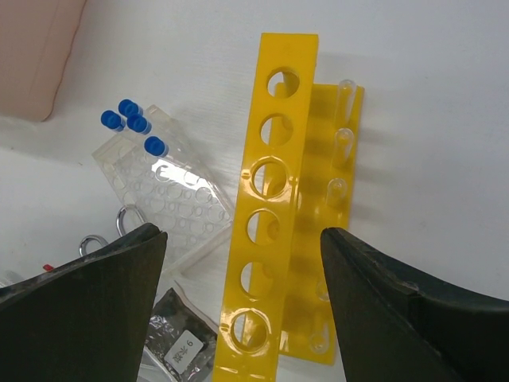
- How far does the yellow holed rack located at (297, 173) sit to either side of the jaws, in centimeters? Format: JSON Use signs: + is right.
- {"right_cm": 3.4}
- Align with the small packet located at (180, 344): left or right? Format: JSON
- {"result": "left"}
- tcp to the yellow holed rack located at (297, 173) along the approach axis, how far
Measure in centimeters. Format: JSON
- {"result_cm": 6.3}
